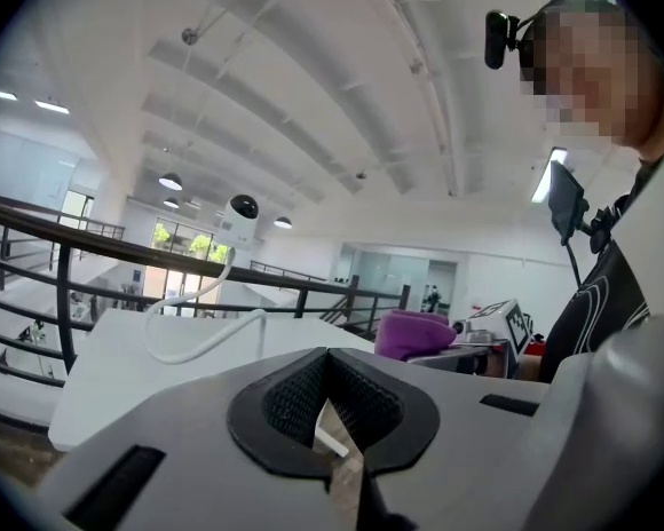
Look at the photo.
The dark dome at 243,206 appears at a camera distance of 13.1 in.
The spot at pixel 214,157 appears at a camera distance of 159.9 in.
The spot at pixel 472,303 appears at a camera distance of 116.9 in.
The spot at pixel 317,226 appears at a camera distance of 253.1 in.
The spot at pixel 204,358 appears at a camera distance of 18.2 in.
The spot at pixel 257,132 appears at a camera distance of 129.6 in.
